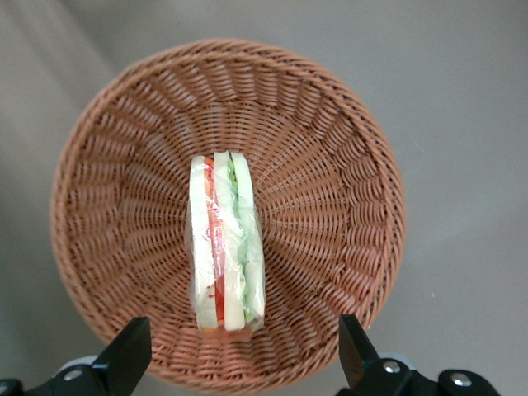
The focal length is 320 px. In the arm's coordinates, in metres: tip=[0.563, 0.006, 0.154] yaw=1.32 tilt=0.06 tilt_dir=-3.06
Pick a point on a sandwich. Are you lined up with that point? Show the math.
Sandwich: pixel (225, 246)
Spot straight below the gripper: (248, 276)
Offset right in the image: about -0.014 m
Offset up in the image: about 0.020 m
Image right, in the arm's axes = (cos(yaw), sin(yaw)) = (cos(1.32), sin(1.32)) = (0.248, 0.969)
Image up, in the arm's axes = (-sin(yaw), cos(yaw)) = (-0.969, 0.248)
Move = offset right * image right + offset up * image up = -0.014 * (0.248, 0.969) + 0.020 * (-0.969, 0.248) = (-0.023, -0.009) m
Goal = tip + move = (0.563, 0.006) + (-0.023, -0.009) = (0.540, -0.003) m
Distance to move = sqrt((-0.023)^2 + (-0.009)^2) = 0.025 m
Lined up (within 0.02 m)? 0.025 >= 0.02, so no
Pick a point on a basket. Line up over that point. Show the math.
Basket: pixel (330, 156)
Spot straight below the gripper: (248, 276)
Offset right in the image: about 0.068 m
Offset up in the image: about 0.079 m
Image right, in the arm's axes = (cos(yaw), sin(yaw)) = (cos(1.32), sin(1.32)) = (0.248, 0.969)
Image up, in the arm's axes = (-sin(yaw), cos(yaw)) = (-0.969, 0.248)
Move = offset right * image right + offset up * image up = 0.068 * (0.248, 0.969) + 0.079 * (-0.969, 0.248) = (-0.060, 0.085) m
Goal = tip + move = (0.563, 0.006) + (-0.060, 0.085) = (0.503, 0.091) m
Distance to move = sqrt((-0.060)^2 + 0.085^2) = 0.104 m
Lined up before the move (within 0.02 m)? 0.104 >= 0.02, so no
